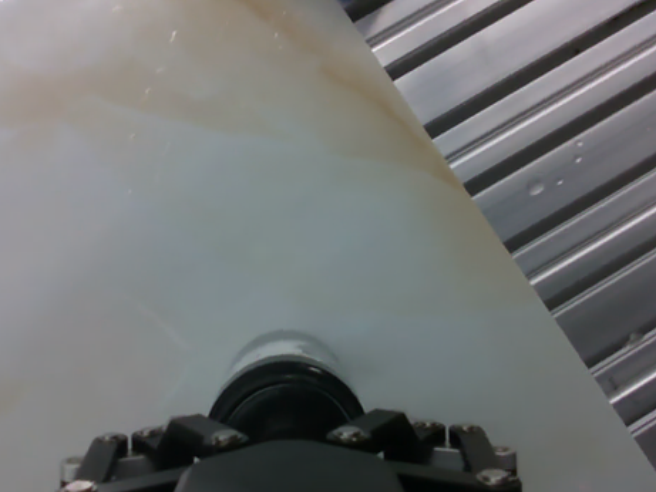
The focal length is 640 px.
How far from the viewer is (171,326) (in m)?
0.352

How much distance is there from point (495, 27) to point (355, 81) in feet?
0.286

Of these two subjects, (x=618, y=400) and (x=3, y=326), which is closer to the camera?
(x=3, y=326)

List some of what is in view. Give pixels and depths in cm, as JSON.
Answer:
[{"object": "lid", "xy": [283, 405], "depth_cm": 22.4}]

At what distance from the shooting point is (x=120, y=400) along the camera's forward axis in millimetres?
349

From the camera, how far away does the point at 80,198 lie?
1.152 feet

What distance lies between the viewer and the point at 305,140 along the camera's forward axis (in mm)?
362

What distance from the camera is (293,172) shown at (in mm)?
360

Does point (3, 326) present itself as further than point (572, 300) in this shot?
No

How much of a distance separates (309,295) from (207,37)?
15.6 cm

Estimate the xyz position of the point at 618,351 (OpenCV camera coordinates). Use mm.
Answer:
(163, 60, 372)

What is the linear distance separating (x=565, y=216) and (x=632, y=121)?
6.8cm

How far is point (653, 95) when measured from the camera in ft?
1.246

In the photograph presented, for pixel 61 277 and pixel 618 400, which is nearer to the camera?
pixel 61 277

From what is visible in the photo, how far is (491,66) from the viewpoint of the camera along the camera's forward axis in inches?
14.67

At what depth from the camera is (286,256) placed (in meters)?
0.359

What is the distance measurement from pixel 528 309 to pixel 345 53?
0.584ft

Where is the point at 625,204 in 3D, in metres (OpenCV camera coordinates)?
(0.169, -0.024, 0.376)
